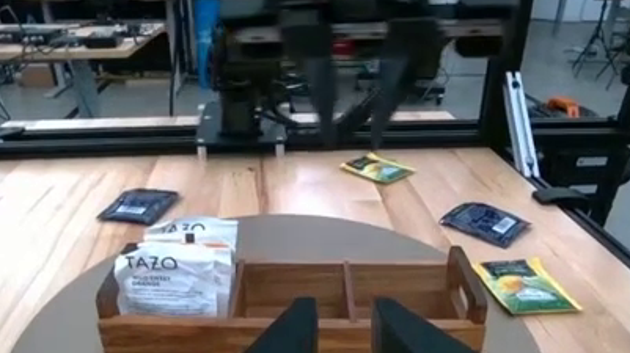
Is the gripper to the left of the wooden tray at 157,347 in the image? no
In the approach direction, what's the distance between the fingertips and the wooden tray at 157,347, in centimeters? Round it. That'd be 18 cm.
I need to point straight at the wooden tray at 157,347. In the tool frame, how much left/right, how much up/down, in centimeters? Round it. It's 10 cm to the left and 12 cm down in the gripper's frame.
